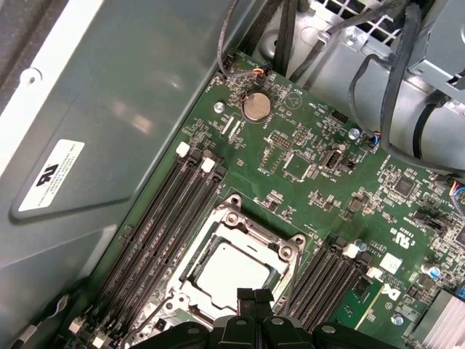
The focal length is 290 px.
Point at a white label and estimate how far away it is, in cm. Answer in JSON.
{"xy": [60, 161], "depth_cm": 10.6}
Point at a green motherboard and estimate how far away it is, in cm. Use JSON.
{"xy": [309, 176], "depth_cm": 21.1}
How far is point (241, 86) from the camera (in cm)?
21.2
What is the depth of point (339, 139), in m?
0.210
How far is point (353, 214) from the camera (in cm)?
21.0
